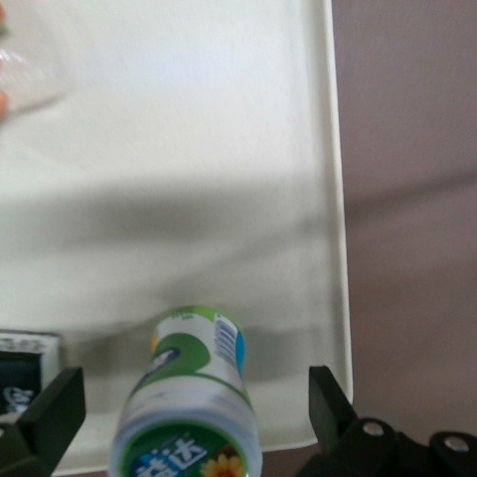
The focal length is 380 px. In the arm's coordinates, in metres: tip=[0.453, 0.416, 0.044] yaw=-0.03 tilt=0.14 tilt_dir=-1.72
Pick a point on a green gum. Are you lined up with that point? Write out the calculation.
Green gum: at (191, 398)
Going straight down, the gripper lands at: (199, 370)
Offset right in the image ≈ -0.001 m
Offset up in the image ≈ 0.005 m (as if seen from straight overhead; perspective puts the point's pixel below the landing spot)
Image right, in the arm's axes = (cos(yaw), sin(yaw)) = (cos(-0.03), sin(-0.03)) = (1.000, -0.030)
Image up, in the arm's axes = (-sin(yaw), cos(yaw)) = (0.030, 1.000)
Move = offset right × image right + offset up × image up = -0.001 × (1.000, -0.030) + 0.005 × (0.030, 1.000) = (-0.001, 0.005) m
Target = tip + move = (0.453, 0.416) + (-0.001, 0.005) = (0.452, 0.421) m
Length of the move = √((-0.001)² + 0.005²) = 0.005 m
Lined up (within 0.02 m)? 0.005 < 0.02, so yes
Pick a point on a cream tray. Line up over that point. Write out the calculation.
Cream tray: at (201, 149)
Going straight down, the gripper lands at: (199, 370)
Offset right in the image ≈ -0.001 m
Offset up in the image ≈ 0.085 m
Image right, in the arm's axes = (cos(yaw), sin(yaw)) = (cos(-0.03), sin(-0.03)) = (1.000, -0.030)
Image up, in the arm's axes = (-sin(yaw), cos(yaw)) = (0.030, 1.000)
Move = offset right × image right + offset up × image up = -0.001 × (1.000, -0.030) + 0.085 × (0.030, 1.000) = (0.002, 0.085) m
Target = tip + move = (0.453, 0.416) + (0.002, 0.085) = (0.455, 0.501) m
Length of the move = √(0.002² + 0.085²) = 0.085 m
Already lined up (within 0.02 m)? 0.085 ≥ 0.02, so no
